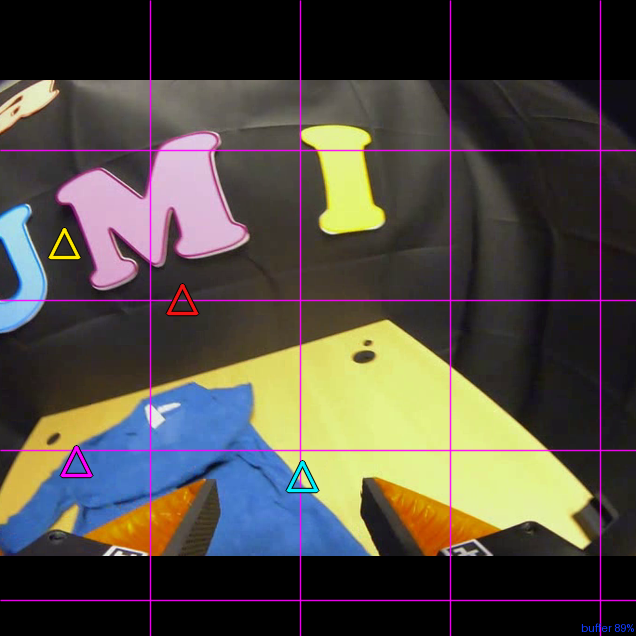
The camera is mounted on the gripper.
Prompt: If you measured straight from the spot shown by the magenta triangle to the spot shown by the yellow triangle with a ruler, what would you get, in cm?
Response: ~53.3 cm

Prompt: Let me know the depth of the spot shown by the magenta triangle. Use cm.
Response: ~39.1 cm

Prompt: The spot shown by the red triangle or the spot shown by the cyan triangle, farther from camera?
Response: the spot shown by the red triangle

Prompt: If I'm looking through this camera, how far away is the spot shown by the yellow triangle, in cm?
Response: ~43.7 cm

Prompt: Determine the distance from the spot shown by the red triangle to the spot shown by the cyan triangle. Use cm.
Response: ~47.6 cm

